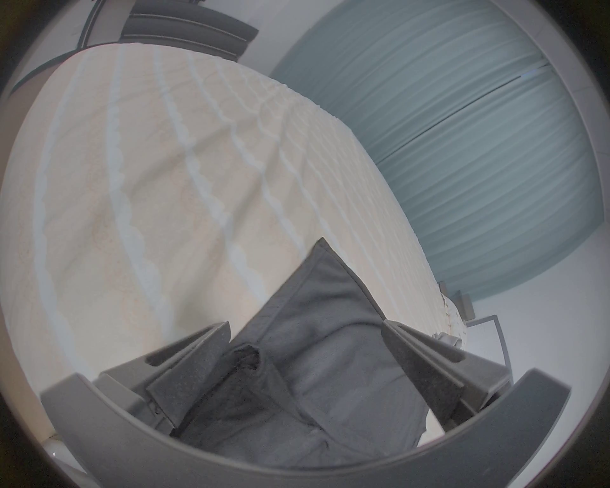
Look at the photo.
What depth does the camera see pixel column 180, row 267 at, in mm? 105 mm
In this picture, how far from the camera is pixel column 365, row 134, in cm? 121.5 cm
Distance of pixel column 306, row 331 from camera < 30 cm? Yes
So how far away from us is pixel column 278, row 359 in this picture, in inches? 4.8 in
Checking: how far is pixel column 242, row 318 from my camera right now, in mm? 122 mm
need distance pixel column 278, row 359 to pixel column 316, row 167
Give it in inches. 13.0 in
